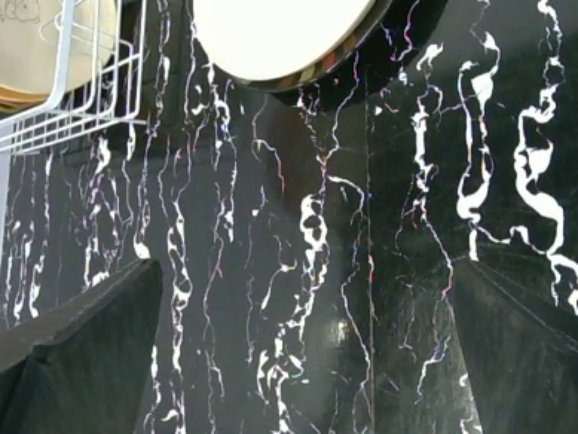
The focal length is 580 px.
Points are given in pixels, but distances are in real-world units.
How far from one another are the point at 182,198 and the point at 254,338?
0.522 ft

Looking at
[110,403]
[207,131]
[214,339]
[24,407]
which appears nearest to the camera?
[24,407]

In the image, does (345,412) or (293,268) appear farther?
(293,268)

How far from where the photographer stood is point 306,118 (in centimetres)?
46.1

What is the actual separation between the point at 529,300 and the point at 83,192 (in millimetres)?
631

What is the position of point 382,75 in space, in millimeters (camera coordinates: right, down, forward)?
(68, -103, 418)

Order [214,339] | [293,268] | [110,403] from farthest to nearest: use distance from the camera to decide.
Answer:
[214,339] > [293,268] > [110,403]

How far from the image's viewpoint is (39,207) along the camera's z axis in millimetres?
741

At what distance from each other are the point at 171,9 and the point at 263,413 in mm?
411

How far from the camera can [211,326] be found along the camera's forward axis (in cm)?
50.6

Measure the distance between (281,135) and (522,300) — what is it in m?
0.381

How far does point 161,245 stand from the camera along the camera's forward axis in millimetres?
566

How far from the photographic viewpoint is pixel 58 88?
0.503 meters

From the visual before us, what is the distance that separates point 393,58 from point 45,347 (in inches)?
14.47

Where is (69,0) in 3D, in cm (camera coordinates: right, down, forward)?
(-19.5, -19.2, 51.4)

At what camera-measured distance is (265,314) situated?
18.36 inches

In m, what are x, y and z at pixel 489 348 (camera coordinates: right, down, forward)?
(0.041, 0.027, 0.119)

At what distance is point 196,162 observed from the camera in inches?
21.51

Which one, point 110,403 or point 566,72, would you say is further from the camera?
point 566,72

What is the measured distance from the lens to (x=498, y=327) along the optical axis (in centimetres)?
11.3

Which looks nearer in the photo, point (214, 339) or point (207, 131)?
point (214, 339)

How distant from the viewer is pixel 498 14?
0.363 metres

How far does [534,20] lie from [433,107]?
0.270 feet
